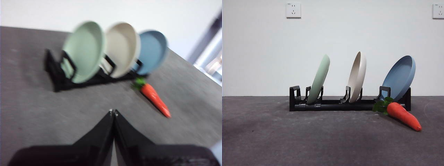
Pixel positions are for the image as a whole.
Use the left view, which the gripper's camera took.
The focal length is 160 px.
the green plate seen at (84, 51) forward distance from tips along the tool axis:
41.4 cm
